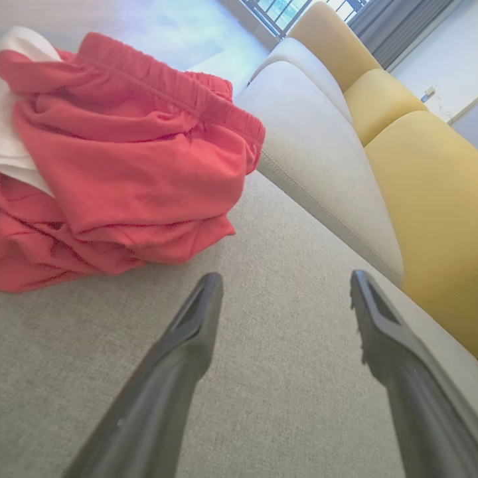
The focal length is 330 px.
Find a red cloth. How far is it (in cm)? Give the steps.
Pixel: (141, 140)
Endpoints: (42, 62), (81, 276)
Size in the image = √((81 - 42)² + (276 - 62)²) = 218 px
Real size ≈ 11.1 cm
Depth = focal length · real size / size in the image = 330 · 11.1 / 218 = 16.8 cm
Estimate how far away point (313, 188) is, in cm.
68.9
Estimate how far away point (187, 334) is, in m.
0.081
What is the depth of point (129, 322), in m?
0.194
